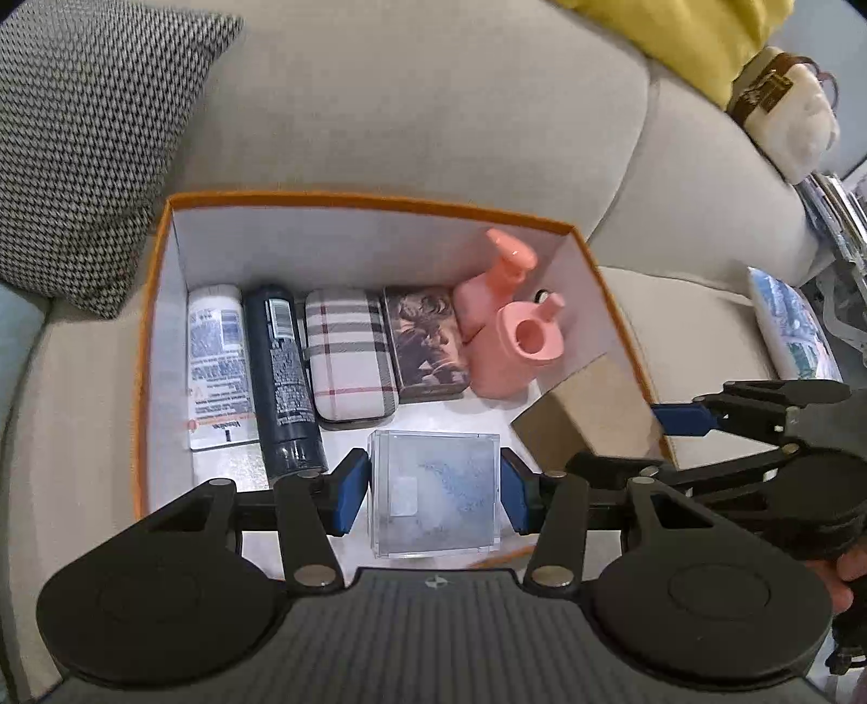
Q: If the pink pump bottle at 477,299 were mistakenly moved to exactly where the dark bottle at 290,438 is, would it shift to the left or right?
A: Left
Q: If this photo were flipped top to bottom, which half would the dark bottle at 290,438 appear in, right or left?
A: Left
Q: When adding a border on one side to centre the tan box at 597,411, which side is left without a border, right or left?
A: Left
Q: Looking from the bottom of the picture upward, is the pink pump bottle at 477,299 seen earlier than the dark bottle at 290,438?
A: No
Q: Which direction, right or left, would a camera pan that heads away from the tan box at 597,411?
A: Left
